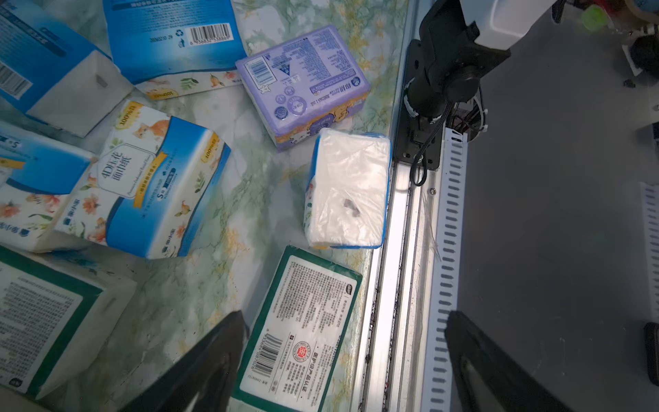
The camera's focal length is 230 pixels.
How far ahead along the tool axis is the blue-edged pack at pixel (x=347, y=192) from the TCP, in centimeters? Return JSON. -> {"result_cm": 10.7}
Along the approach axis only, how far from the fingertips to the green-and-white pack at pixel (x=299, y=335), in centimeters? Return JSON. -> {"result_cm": 8.7}
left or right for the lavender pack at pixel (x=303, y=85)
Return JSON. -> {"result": "left"}
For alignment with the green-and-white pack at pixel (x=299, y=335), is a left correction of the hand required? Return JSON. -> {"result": true}
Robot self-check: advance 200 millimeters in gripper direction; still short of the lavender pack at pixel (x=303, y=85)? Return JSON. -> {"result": true}
